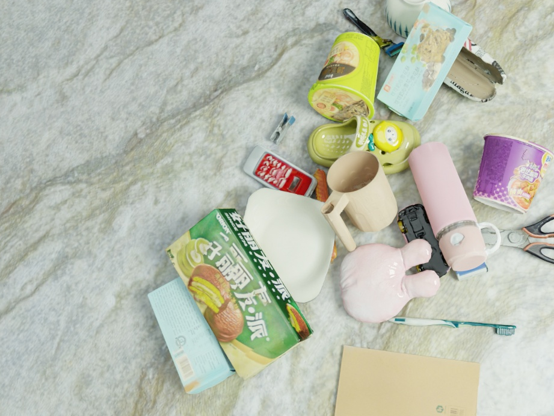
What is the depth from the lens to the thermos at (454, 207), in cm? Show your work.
Edge pixels: (421, 144), (482, 265)
Real span across the view ≈ 20.1 cm
Span in the image = √((482 - 421)² + (265 - 144)²) = 136 px
Focal length ≈ 550 px
Depth = focal length × real span / span in the image = 550 × 20.1 / 136 = 81.3 cm
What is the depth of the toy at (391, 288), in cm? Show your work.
Edge pixels: (339, 280), (440, 280)
Real span across the view ≈ 15.2 cm
Span in the image = 440 - 339 = 101 px
Depth = focal length × real span / span in the image = 550 × 15.2 / 101 = 82.8 cm
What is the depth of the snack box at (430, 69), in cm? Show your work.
Edge pixels: (450, 13), (394, 112)
Real span across the view ≈ 18.3 cm
Span in the image = √((450 - 394)² + (112 - 13)²) = 114 px
Depth = focal length × real span / span in the image = 550 × 18.3 / 114 = 88.3 cm
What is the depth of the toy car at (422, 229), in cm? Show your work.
Edge pixels: (410, 205), (440, 277)
Real span across the view ≈ 12.1 cm
Span in the image = √((440 - 410)² + (277 - 205)²) = 78 px
Depth = focal length × real span / span in the image = 550 × 12.1 / 78 = 85.3 cm
